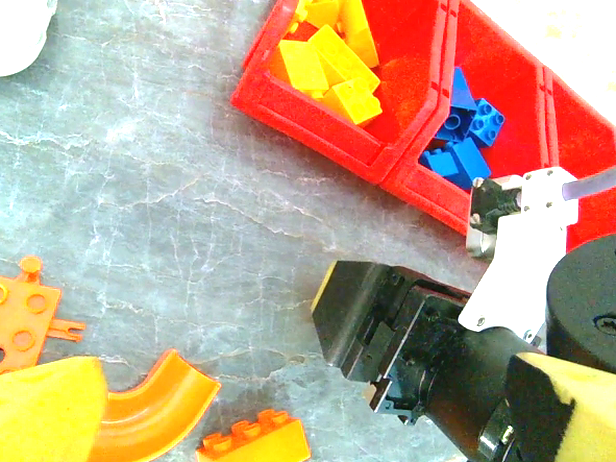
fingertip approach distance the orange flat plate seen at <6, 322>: 3 inches.
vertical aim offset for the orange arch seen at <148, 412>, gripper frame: Down by 4 inches.
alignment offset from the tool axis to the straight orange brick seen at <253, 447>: Left by 1 inch, down by 4 inches.
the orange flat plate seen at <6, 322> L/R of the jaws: Left.
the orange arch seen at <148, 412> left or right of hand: Left.
